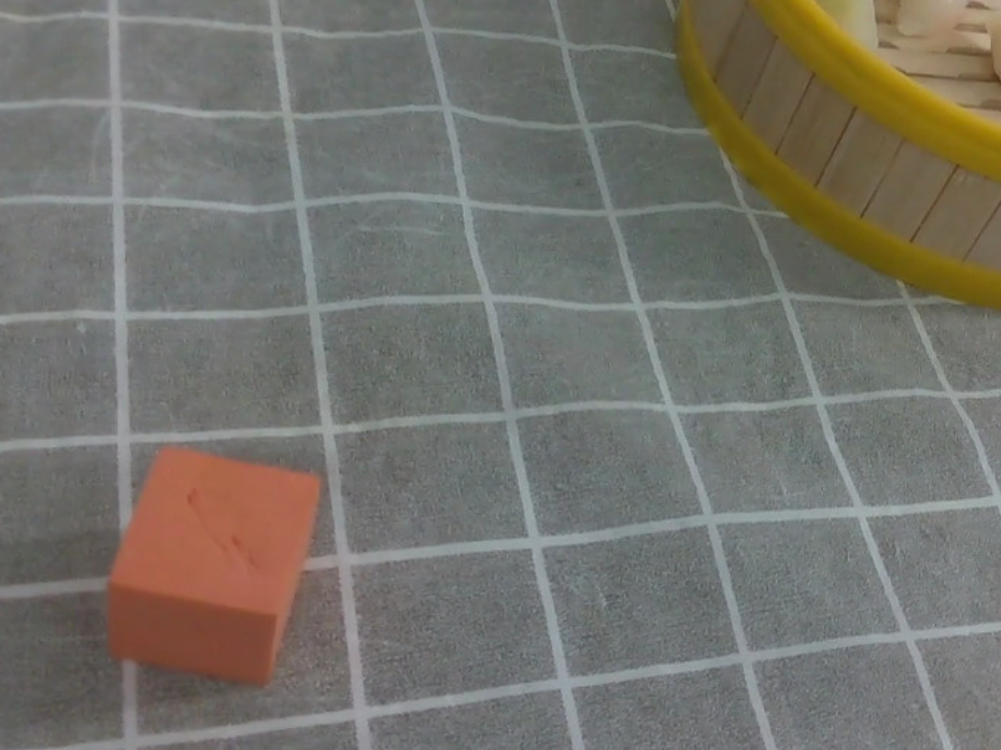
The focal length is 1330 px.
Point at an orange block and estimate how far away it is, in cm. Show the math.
Location: (214, 547)
Endpoints: (187, 671), (230, 460)
Apparent span = sqrt((230 - 187)^2 + (671 - 460)^2) = 215 px
Actual span: about 4.7 cm
Depth = focal length * actual span / apparent span = 1330 * 4.7 / 215 = 29.1 cm
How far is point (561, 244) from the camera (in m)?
0.420
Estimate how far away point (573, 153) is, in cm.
44.8
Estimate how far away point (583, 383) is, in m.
0.386
